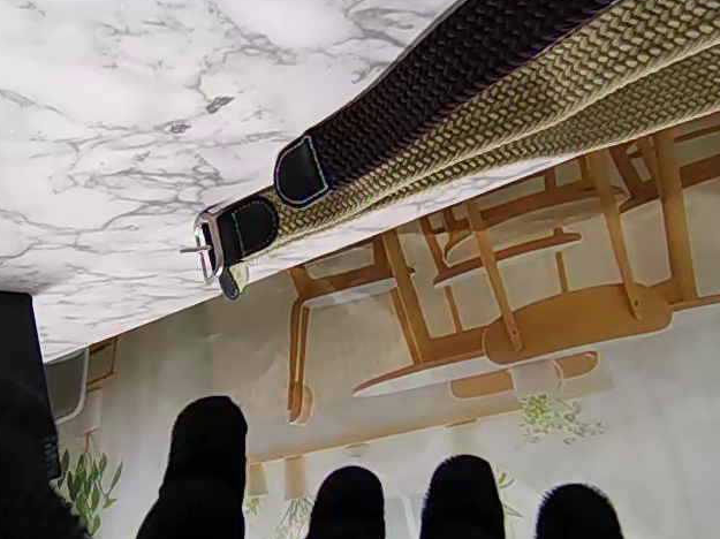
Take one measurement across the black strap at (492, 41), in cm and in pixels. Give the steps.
Real size ≈ 3.2 cm
Edge pixels: (460, 3), (515, 68)
Apparent size = √((515 - 460)² + (68 - 3)²) = 85 px
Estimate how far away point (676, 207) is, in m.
0.61
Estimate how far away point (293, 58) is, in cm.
25.0
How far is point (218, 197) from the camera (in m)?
0.38
